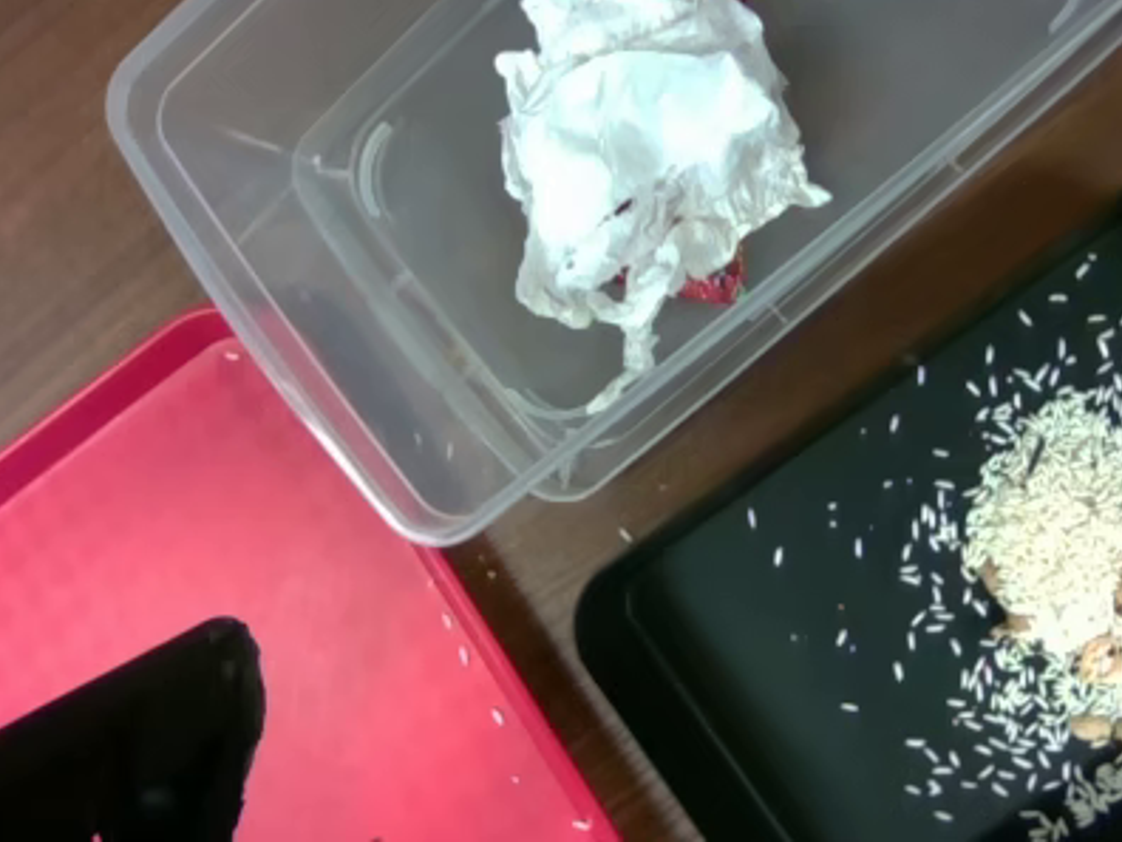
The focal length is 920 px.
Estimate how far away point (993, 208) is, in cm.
34.3
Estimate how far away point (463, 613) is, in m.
0.355
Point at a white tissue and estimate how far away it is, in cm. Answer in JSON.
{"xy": [647, 128], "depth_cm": 31.3}
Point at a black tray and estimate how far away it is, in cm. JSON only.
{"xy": [723, 673], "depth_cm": 35.0}
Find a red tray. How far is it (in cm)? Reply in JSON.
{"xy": [162, 514], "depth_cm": 38.7}
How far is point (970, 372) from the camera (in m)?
0.339
